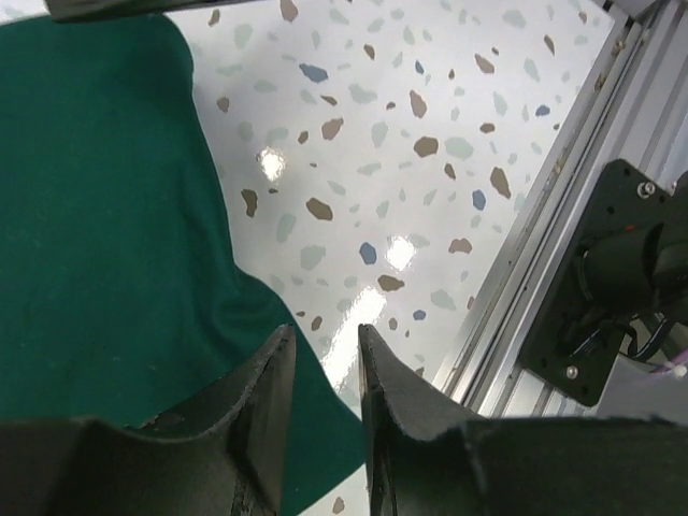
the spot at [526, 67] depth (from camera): 355 millimetres
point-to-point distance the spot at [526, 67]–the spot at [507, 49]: 21 millimetres
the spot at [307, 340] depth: 277 millimetres
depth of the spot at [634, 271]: 274 millimetres
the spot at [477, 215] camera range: 322 millimetres
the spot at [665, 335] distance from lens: 278 millimetres
